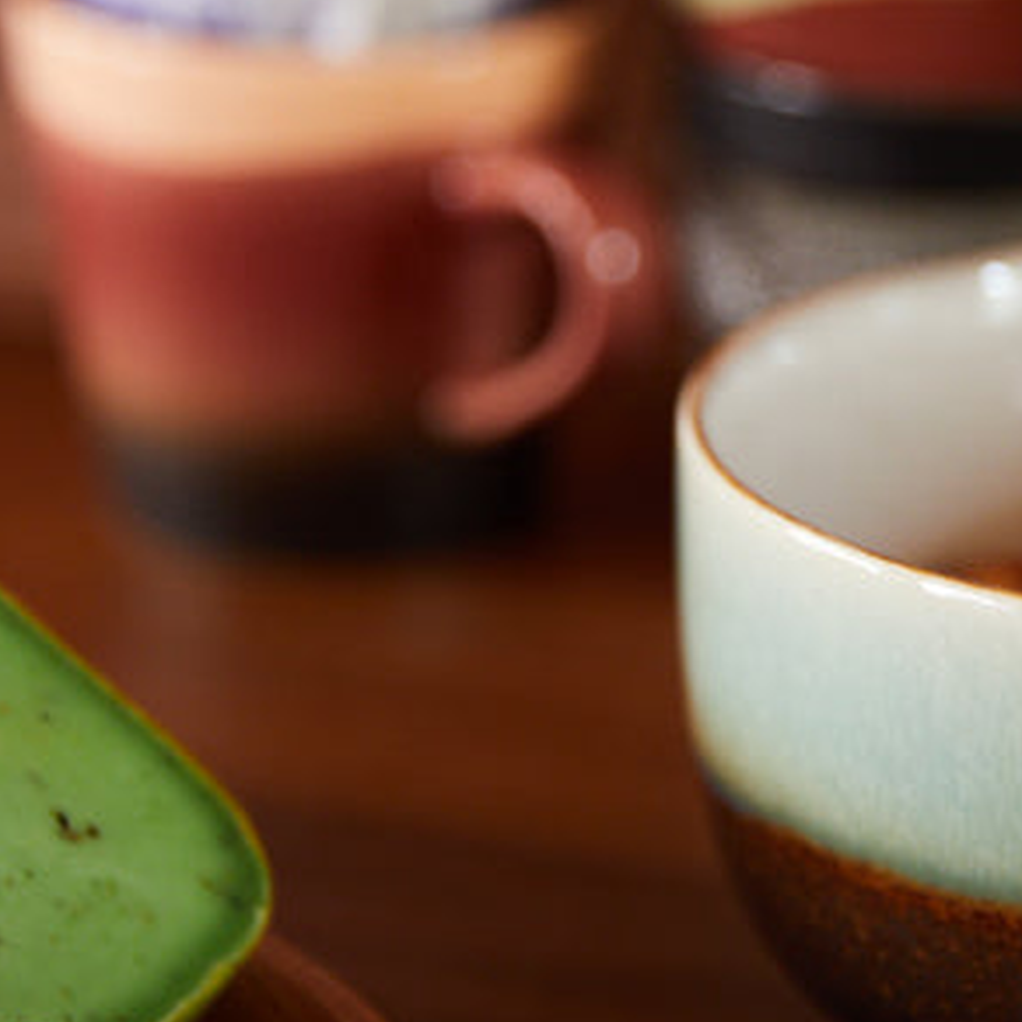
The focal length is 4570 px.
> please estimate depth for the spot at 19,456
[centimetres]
82.6 centimetres, roughly.
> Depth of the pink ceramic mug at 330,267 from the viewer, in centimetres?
The pink ceramic mug at 330,267 sits about 76.1 centimetres away.
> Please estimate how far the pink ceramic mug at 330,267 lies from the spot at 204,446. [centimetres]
My estimate is 4.0 centimetres.
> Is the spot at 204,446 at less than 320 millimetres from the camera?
no
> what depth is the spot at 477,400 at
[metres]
Maybe 0.773 metres.
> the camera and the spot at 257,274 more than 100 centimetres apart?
no
